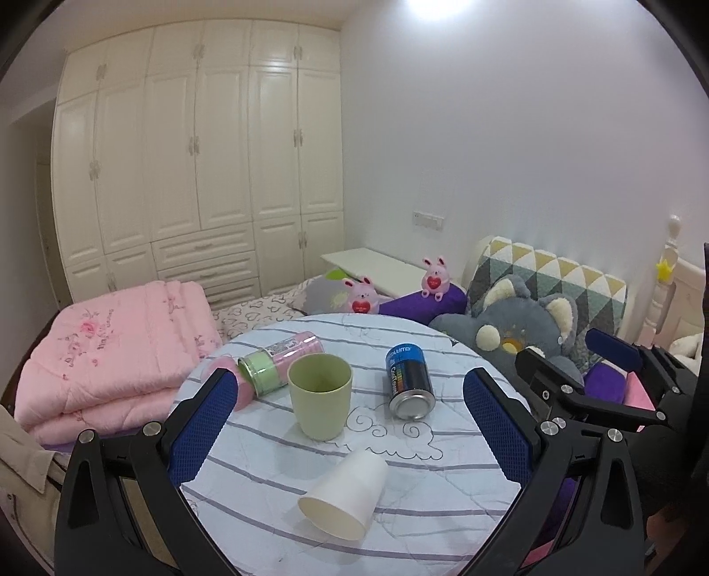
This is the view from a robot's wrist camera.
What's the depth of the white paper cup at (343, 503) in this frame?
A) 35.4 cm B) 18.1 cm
B
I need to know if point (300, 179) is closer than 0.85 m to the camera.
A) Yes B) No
B
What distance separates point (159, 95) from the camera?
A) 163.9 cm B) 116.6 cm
B
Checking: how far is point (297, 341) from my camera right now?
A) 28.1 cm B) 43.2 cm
B
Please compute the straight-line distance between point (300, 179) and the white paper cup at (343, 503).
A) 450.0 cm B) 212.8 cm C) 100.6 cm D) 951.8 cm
B
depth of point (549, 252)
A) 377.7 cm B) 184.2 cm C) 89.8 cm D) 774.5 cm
C
